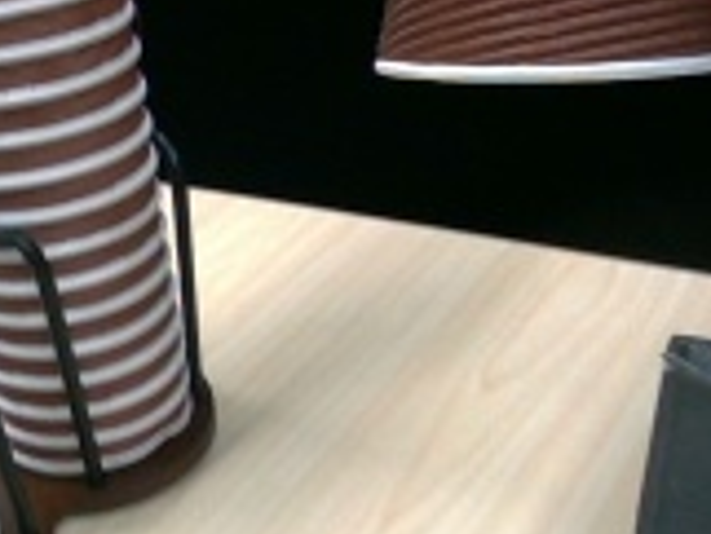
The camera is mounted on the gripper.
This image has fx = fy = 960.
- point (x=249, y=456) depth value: 0.398 metres
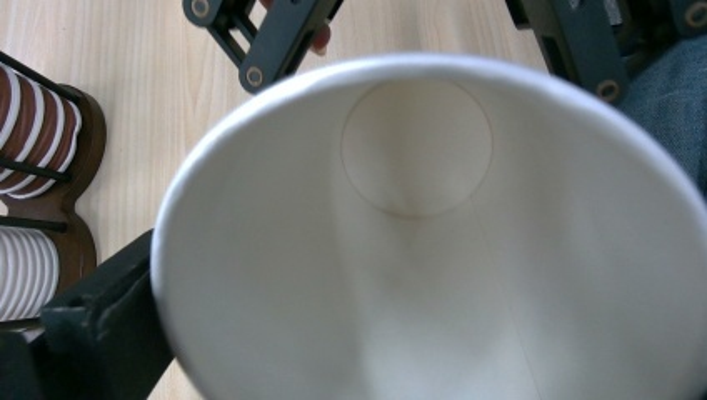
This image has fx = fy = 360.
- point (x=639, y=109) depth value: 0.243 metres
